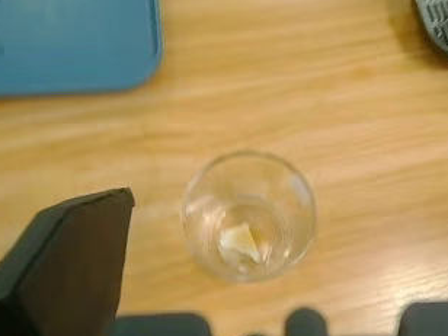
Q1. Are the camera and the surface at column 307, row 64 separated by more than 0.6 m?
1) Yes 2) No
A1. 2

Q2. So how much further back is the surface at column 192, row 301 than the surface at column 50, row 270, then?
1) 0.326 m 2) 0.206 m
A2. 2

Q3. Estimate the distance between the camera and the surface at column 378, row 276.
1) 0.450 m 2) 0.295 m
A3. 2

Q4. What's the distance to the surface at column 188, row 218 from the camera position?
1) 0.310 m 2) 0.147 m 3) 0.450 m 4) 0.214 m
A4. 1

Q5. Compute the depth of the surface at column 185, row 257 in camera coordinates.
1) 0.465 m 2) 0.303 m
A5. 2

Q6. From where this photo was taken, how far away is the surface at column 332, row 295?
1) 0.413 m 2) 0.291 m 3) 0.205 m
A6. 2

